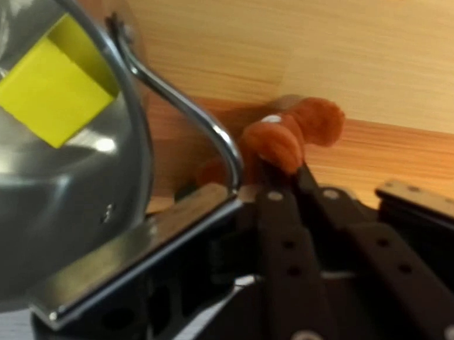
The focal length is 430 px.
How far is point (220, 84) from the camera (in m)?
0.192
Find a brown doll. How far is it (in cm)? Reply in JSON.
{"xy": [276, 146], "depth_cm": 15.4}
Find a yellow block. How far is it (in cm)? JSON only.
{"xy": [53, 93], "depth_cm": 15.8}
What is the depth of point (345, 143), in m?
0.220
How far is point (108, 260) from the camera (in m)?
0.098
